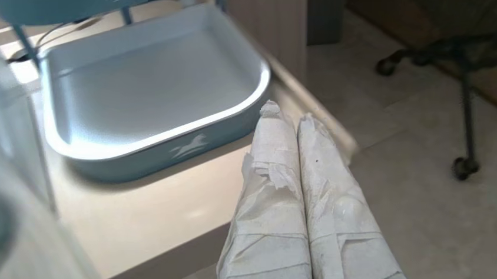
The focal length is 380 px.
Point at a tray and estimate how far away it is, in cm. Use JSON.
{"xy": [155, 85], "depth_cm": 69.3}
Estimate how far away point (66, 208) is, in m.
0.52
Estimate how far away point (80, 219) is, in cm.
51.2
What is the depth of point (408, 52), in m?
2.02
